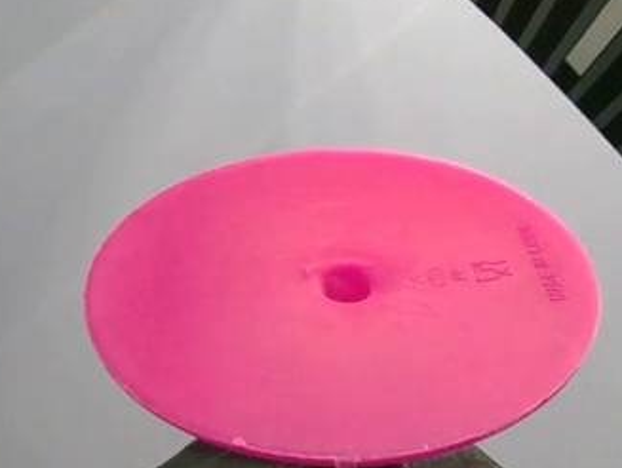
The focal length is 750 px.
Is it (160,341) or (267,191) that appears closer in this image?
(160,341)

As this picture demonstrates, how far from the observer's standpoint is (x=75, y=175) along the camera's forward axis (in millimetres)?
816

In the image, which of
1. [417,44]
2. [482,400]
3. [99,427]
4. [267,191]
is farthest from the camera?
[417,44]

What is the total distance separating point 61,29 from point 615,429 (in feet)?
2.357

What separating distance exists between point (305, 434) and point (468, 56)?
76.0cm

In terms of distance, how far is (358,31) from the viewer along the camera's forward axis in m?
0.821

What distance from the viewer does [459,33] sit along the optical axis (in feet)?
2.647

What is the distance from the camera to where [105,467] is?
74.8 cm

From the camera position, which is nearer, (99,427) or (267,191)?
(267,191)

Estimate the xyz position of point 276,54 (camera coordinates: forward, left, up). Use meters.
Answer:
(0.824, 0.036, 0.195)

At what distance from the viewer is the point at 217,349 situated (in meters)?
0.095

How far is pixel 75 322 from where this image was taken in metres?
0.781

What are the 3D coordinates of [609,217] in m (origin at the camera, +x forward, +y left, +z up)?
(0.745, -0.305, 0.016)

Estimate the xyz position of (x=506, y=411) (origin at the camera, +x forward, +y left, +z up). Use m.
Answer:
(0.084, -0.023, -0.021)

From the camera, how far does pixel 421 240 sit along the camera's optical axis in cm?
10.9

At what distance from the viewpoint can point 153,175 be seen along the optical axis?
0.806m

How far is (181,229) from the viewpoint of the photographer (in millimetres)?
113

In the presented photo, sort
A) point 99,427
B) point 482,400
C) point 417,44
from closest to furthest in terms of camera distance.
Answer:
point 482,400, point 99,427, point 417,44

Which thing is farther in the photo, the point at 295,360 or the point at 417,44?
the point at 417,44

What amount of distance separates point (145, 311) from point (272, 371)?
0.066 ft

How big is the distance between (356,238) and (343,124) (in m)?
0.697

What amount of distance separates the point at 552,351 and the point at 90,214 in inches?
30.00
